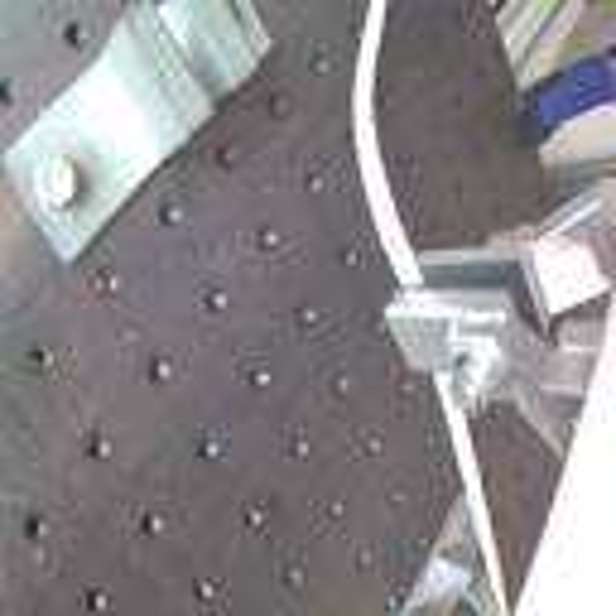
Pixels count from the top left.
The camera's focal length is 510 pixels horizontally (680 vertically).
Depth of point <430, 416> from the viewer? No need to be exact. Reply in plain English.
Point <430, 416> has a depth from the camera of 22 centimetres.
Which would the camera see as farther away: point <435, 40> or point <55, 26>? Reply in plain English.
Of the pair point <435, 40> and point <55, 26>, the one farther out is point <435, 40>.
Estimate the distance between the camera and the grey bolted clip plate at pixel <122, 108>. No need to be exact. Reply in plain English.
The grey bolted clip plate at pixel <122, 108> sits 14 centimetres from the camera.
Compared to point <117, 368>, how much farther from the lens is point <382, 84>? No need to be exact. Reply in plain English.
Depth-wise, point <382, 84> exceeds point <117, 368> by 6 centimetres.
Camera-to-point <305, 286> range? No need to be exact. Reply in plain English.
The z-distance from the camera to point <305, 286> is 18 centimetres.
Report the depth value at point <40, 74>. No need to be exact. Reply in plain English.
Along the camera's viewing axis, point <40, 74> is 12 centimetres out.
